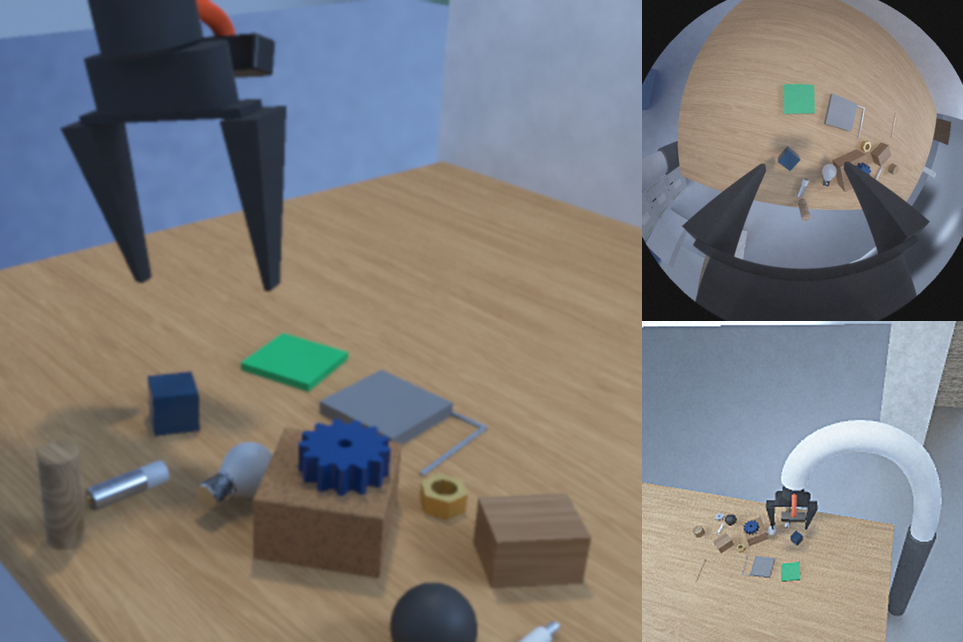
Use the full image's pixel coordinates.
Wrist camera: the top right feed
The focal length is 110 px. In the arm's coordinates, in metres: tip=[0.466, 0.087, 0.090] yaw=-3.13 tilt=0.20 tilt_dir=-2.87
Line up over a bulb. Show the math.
Bulb: pixel (828, 173)
Where the gripper would land: (794, 146)
Error right in the image ≈ 0.064 m
Error up in the image ≈ -0.057 m
Image right, in the arm's axes = (cos(yaw), sin(yaw)) = (cos(-3.13), sin(-3.13)) = (-1.000, -0.012)
Image up, in the arm's axes = (-sin(yaw), cos(yaw)) = (0.012, -1.000)
Move = error right × image right + error up × image up = 0.064 × (-1.000, -0.012) + (-0.057) × (0.012, -1.000) = (-0.065, 0.056) m
Target = tip + move = (0.466, 0.087) + (-0.065, 0.056) = (0.401, 0.143) m
Length of the move = √((-0.065)² + 0.056²) = 0.086 m
Already lined up (within 0.02 m)? 0.086 ≥ 0.02, so no
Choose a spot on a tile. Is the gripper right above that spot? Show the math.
Tile: pixel (798, 98)
Where the gripper would land: (794, 146)
Error right in the image ≈ 0.011 m
Error up in the image ≈ 0.096 m
Image right, in the arm's axes = (cos(yaw), sin(yaw)) = (cos(-3.13), sin(-3.13)) = (-1.000, -0.012)
Image up, in the arm's axes = (-sin(yaw), cos(yaw)) = (0.012, -1.000)
Move = error right × image right + error up × image up = 0.011 × (-1.000, -0.012) + 0.096 × (0.012, -1.000) = (-0.010, -0.096) m
Target = tip + move = (0.466, 0.087) + (-0.010, -0.096) = (0.456, -0.009) m
Length of the move = √((-0.010)² + (-0.096)²) = 0.097 m
Lined up (within 0.02 m)? 0.097 ≥ 0.02, so no
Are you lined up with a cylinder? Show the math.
Cylinder: pixel (803, 209)
Where the gripper would land: (794, 146)
Error right in the image ≈ 0.007 m
Error up in the image ≈ -0.141 m
Image right, in the arm's axes = (cos(yaw), sin(yaw)) = (cos(-3.13), sin(-3.13)) = (-1.000, -0.012)
Image up, in the arm's axes = (-sin(yaw), cos(yaw)) = (0.012, -1.000)
Move = error right × image right + error up × image up = 0.007 × (-1.000, -0.012) + (-0.141) × (0.012, -1.000) = (-0.009, 0.141) m
Target = tip + move = (0.466, 0.087) + (-0.009, 0.141) = (0.457, 0.228) m
Length of the move = √((-0.009)² + 0.141²) = 0.141 m
Lined up (within 0.02 m)? 0.141 ≥ 0.02, so no
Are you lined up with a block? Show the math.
Block: pixel (789, 159)
Where the gripper would land: (794, 146)
Error right in the image ≈ -0.015 m
Error up in the image ≈ -0.015 m
Image right, in the arm's axes = (cos(yaw), sin(yaw)) = (cos(-3.13), sin(-3.13)) = (-1.000, -0.012)
Image up, in the arm's axes = (-sin(yaw), cos(yaw)) = (0.012, -1.000)
Move = error right × image right + error up × image up = -0.015 × (-1.000, -0.012) + (-0.015) × (0.012, -1.000) = (0.015, 0.015) m
Target = tip + move = (0.466, 0.087) + (0.015, 0.015) = (0.481, 0.102) m
Length of the move = √(0.015² + 0.015²) = 0.021 m
Lined up (within 0.02 m)? 0.021 ≥ 0.02, so no
